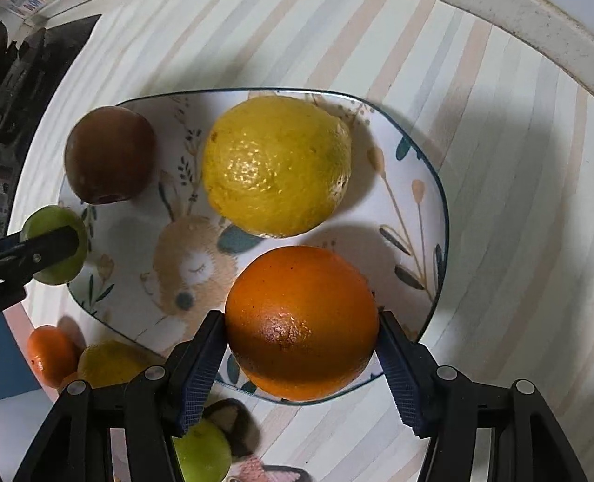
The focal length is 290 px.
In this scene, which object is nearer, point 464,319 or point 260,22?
point 464,319

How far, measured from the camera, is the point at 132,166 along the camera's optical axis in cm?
14.4

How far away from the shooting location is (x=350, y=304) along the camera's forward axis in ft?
0.307

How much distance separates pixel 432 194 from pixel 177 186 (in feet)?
0.489

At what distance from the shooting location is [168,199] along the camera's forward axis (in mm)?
174

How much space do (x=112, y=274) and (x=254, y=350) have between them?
5.96 inches

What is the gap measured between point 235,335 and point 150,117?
0.157 meters

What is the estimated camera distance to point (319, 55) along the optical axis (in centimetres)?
16.2

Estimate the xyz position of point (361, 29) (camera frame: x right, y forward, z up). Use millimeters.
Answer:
(44, 156, 147)

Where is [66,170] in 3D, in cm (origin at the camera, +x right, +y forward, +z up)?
(-14.1, 12.9, 4.3)

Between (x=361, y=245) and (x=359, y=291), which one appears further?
(x=361, y=245)

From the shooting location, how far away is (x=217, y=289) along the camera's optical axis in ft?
0.529

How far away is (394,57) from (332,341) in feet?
0.561

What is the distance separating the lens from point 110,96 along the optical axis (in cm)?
21.2

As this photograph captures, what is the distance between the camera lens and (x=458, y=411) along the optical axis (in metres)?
0.053

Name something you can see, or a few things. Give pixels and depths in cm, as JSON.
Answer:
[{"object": "cat-printed mat", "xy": [255, 479], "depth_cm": 15.7}, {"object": "striped counter", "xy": [534, 159], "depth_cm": 12.6}, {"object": "plate", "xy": [434, 224], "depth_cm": 11.7}]

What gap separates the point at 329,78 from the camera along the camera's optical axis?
0.160m
